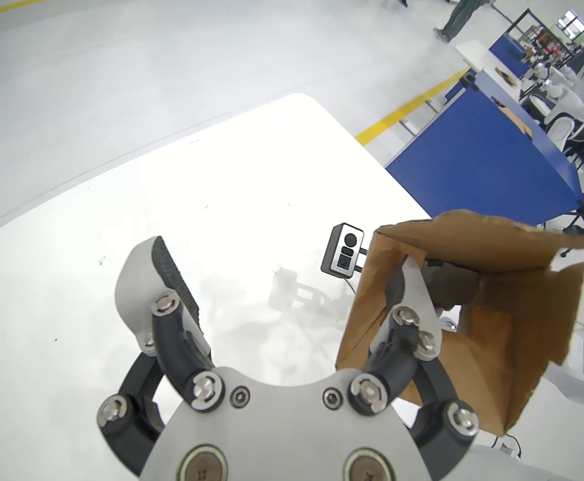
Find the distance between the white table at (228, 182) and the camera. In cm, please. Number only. 41.6
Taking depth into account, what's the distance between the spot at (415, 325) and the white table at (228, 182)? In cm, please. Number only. 40.0
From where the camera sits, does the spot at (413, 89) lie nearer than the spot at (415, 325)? No.
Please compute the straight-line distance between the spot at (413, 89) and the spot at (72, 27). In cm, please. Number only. 304.9
